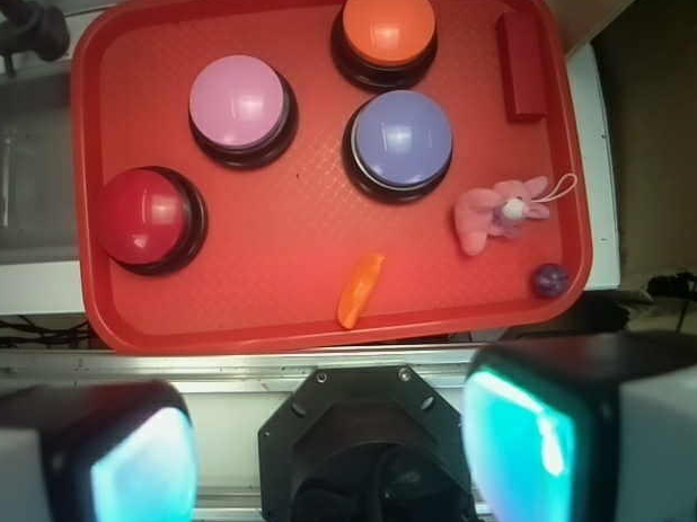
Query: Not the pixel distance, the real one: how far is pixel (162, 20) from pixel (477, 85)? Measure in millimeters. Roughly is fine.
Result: Approximately 273 millimeters
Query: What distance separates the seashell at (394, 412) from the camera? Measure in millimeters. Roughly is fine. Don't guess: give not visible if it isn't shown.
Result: not visible
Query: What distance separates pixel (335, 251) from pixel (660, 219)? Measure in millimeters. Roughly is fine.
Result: Approximately 270 millimeters
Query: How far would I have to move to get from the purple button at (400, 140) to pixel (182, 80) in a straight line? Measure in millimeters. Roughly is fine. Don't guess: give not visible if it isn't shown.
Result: Approximately 189 millimeters
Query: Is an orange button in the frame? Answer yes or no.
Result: Yes
